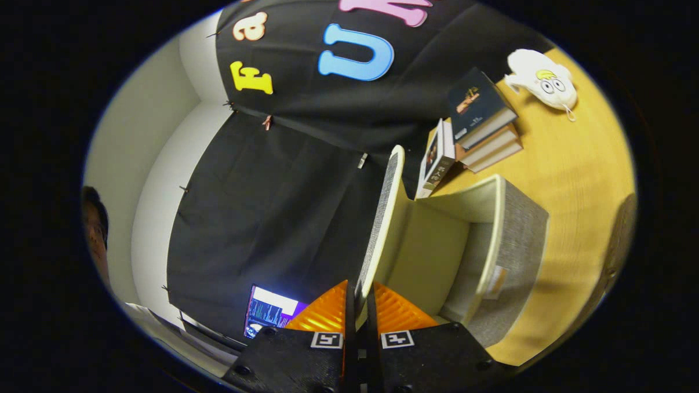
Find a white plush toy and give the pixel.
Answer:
[545,80]

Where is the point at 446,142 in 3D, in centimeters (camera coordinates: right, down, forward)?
(24.3, -15.9, 42.2)

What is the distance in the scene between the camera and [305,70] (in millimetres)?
718

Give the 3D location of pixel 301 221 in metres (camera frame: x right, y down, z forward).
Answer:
(-0.288, 0.165, 1.096)

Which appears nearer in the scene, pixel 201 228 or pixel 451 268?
pixel 451 268

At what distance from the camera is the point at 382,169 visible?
1.187m

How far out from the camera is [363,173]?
1.179 metres

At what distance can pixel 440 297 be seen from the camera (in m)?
0.303

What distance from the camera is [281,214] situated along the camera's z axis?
109.5 centimetres

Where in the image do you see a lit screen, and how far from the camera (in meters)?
(270,312), 0.754 meters

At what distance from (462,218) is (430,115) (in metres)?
0.637

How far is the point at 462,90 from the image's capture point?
38.2 cm

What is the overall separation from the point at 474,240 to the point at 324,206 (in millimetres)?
906

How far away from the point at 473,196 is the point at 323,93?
930mm

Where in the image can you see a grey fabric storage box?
(513, 230)

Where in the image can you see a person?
[96,236]

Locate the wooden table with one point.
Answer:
(571, 161)

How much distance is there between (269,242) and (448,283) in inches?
39.85

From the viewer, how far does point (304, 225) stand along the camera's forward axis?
1090 millimetres

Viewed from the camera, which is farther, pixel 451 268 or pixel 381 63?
pixel 381 63

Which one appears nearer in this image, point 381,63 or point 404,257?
point 404,257

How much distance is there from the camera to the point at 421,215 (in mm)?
313
